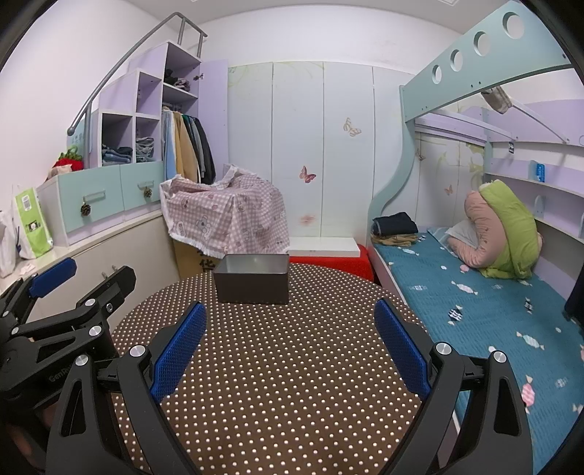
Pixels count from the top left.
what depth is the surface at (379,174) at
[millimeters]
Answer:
Close to 1625 mm.
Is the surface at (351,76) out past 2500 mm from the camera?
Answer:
no
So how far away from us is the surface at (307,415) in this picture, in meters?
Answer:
Looks like 0.203 m.
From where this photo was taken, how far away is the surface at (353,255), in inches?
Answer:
The depth is 60.1 in.
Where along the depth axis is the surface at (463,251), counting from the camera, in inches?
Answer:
The depth is 46.4 in.
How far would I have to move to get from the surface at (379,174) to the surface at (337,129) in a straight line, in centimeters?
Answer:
47.8 cm
